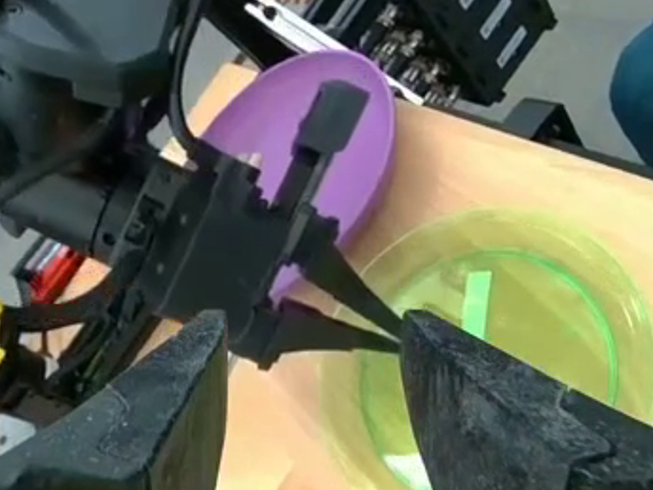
Question: depth of the purple plate seen at (255,124)
In m, please. Round it. Leave out the unit.
Answer: 0.45

Question: Tell me the sideways distance I'd have to cover to line up with the green plate seen at (500,270). In m, please. Round it. Leave out the unit. Count left as positive.
Answer: -0.10

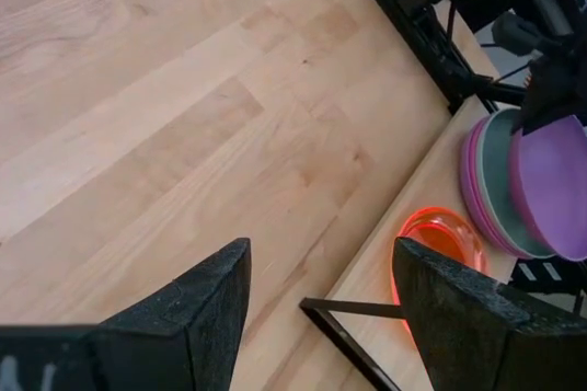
Question: depth of the translucent orange plate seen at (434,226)
In m, please. Round it. Leave out the unit.
Answer: 0.40

Question: Tell me the sideways distance I'd have to cover to line up with the translucent orange plate. In m, please. Round it. Leave out the unit. Count left as positive.
Answer: -0.15

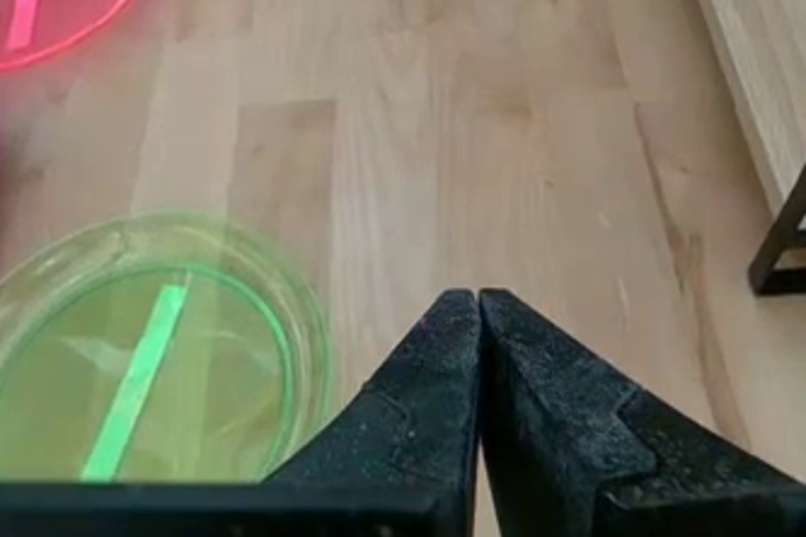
Question: depth of the green plate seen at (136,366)
In m, please. Round it. Leave out the unit.
Answer: 0.31

Question: Tell me the sideways distance I'd have to cover to line up with the green plate. In m, please. Round it. Leave out the unit. Positive means left.
Answer: 0.12

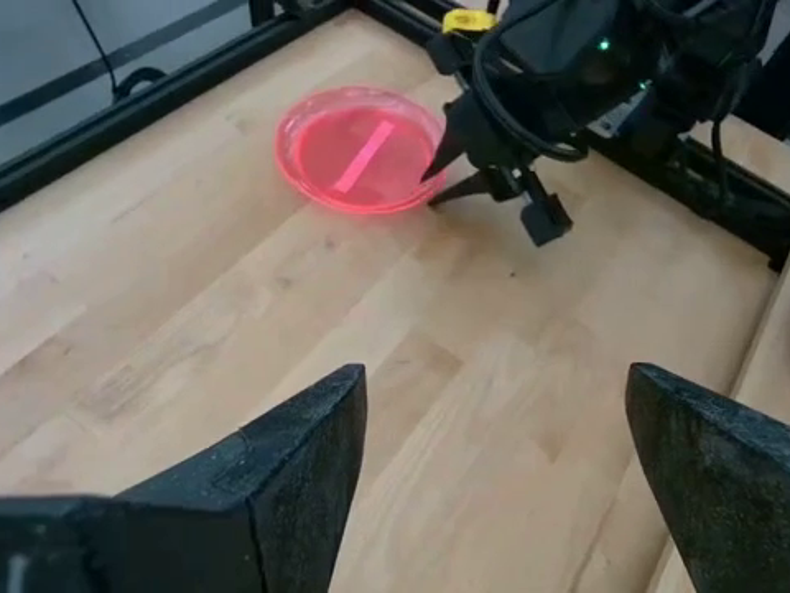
Question: depth of the red-pink plate seen at (356,140)
In m, please. Round it. Leave out the unit.
Answer: 0.50

Question: Tell me the sideways distance I'd have to cover to line up with the red-pink plate seen at (356,140). In m, please. Round it. Leave out the unit. Count left as positive.
Answer: 0.10

